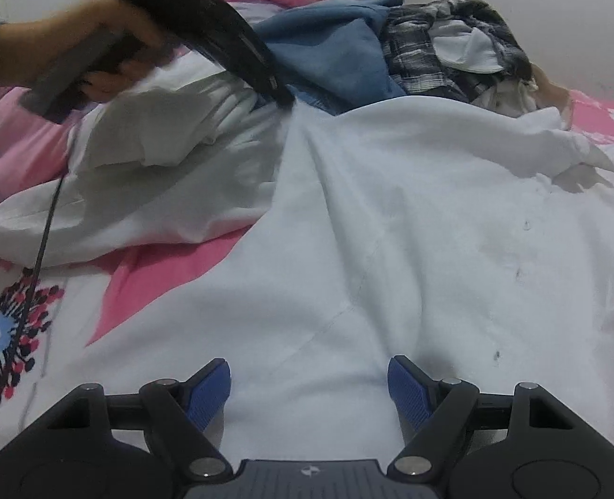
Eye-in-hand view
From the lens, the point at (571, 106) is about 386 millimeters away.
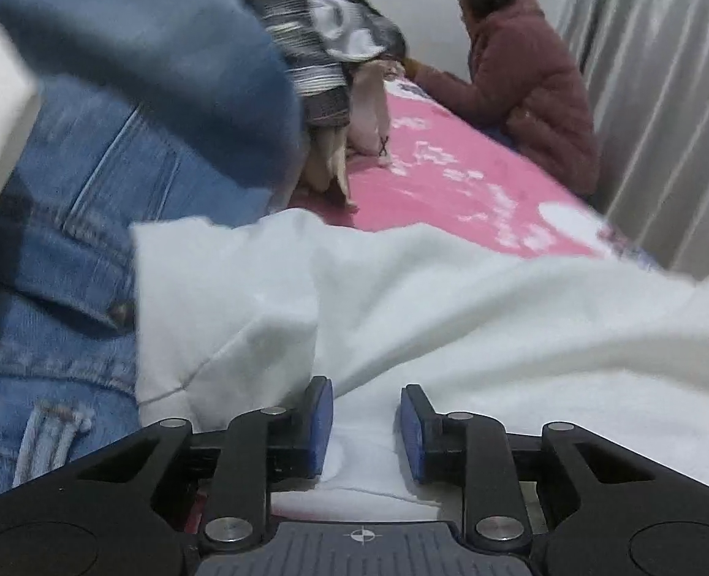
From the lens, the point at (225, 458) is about 80 millimeters away.
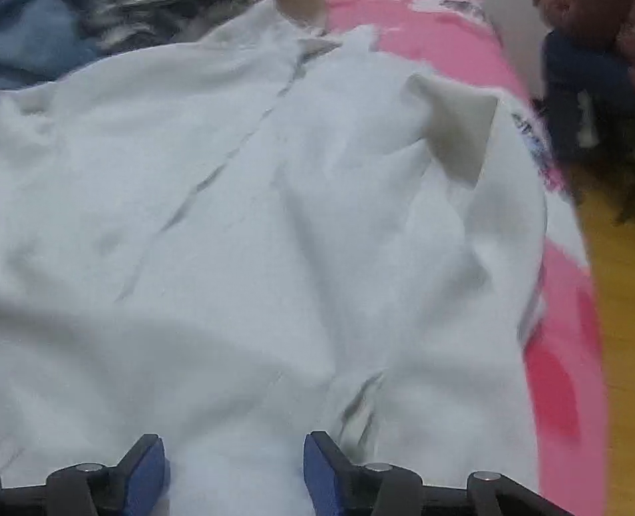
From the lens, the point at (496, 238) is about 214 millimeters away.
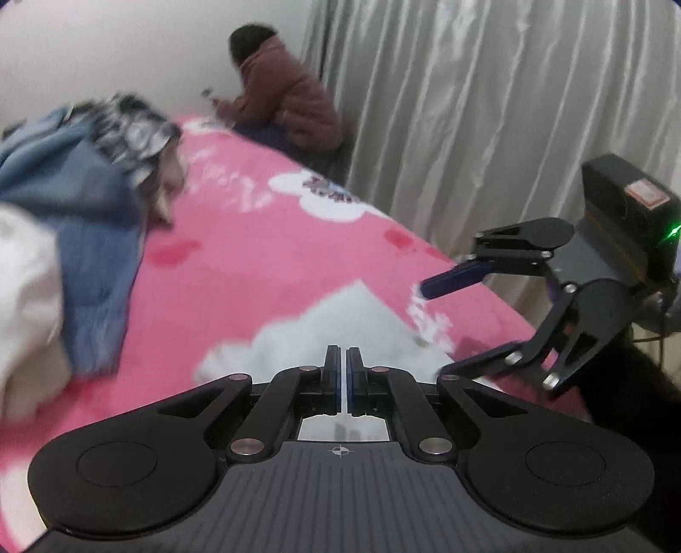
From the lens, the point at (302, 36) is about 1396 millimeters away.
